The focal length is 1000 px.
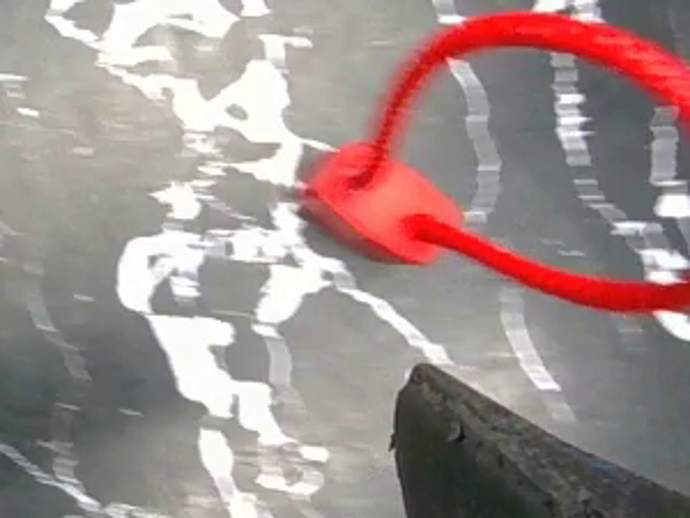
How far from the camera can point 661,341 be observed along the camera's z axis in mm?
301

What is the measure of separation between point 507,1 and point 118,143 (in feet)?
0.377

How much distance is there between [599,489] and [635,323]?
8.08 inches

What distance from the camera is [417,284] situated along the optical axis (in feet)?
0.928

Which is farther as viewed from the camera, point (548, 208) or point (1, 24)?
point (548, 208)

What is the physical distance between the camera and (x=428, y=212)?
0.251 metres

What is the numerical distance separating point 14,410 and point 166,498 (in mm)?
47

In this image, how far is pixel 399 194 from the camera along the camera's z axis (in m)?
0.247

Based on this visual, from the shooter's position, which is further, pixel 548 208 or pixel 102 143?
pixel 548 208

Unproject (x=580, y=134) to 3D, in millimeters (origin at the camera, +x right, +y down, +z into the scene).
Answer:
(64, -35, 295)

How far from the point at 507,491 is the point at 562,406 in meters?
0.191

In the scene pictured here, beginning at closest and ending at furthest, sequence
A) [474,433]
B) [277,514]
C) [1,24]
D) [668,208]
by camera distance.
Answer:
[474,433] < [1,24] < [277,514] < [668,208]

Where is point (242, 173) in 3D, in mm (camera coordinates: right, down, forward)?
(-28, -23, 270)

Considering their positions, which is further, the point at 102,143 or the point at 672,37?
the point at 672,37

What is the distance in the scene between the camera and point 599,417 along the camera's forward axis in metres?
0.297

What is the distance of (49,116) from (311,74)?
0.072 meters

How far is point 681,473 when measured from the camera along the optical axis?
30.3cm

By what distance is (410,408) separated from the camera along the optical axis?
0.146m

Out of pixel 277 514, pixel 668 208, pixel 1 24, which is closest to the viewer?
pixel 1 24

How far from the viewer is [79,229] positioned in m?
0.259

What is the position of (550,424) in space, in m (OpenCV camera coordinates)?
(0.056, 0.046, 0.293)

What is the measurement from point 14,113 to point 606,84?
0.164 m

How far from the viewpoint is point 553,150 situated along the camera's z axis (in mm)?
293
